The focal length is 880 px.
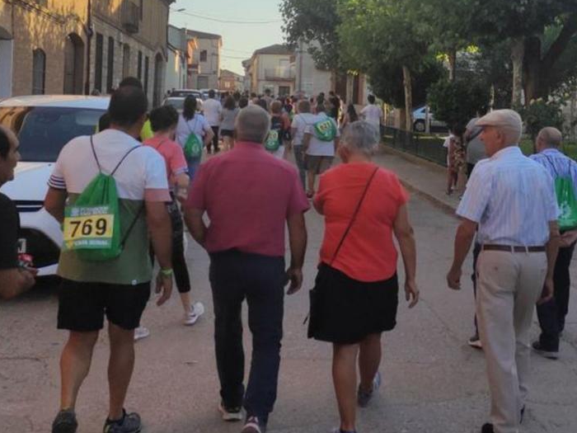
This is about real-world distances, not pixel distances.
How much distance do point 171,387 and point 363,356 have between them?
1.30 metres

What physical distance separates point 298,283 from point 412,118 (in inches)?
1252

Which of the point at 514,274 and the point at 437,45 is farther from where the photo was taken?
the point at 437,45

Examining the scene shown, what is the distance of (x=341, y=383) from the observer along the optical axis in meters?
4.52

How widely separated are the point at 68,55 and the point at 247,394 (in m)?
25.6

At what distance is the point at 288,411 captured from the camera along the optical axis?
5.11 meters

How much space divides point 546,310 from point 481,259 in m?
1.87

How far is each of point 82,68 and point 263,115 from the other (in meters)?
26.6

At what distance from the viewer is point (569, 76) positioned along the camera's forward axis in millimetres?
31769

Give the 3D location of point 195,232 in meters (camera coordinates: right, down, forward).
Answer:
(-0.47, 0.08, 4.50)

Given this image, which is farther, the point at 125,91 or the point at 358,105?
the point at 358,105

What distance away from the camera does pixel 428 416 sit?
16.7 ft

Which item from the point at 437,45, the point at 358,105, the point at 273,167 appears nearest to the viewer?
the point at 273,167

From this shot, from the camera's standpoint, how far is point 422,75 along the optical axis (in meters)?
34.5

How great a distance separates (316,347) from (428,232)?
21.0 ft

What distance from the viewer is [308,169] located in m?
13.5

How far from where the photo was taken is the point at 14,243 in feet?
11.0

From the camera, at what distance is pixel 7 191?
7.50m

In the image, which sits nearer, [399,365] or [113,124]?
[113,124]

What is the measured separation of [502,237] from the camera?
4623mm

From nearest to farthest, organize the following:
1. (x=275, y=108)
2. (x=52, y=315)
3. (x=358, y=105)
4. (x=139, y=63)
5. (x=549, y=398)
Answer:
(x=549, y=398) < (x=52, y=315) < (x=275, y=108) < (x=139, y=63) < (x=358, y=105)

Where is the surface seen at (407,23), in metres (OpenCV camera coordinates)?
(3.81, -6.16, 27.93)

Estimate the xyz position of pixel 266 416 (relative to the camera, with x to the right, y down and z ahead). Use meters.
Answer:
(-0.11, 1.02, 4.49)
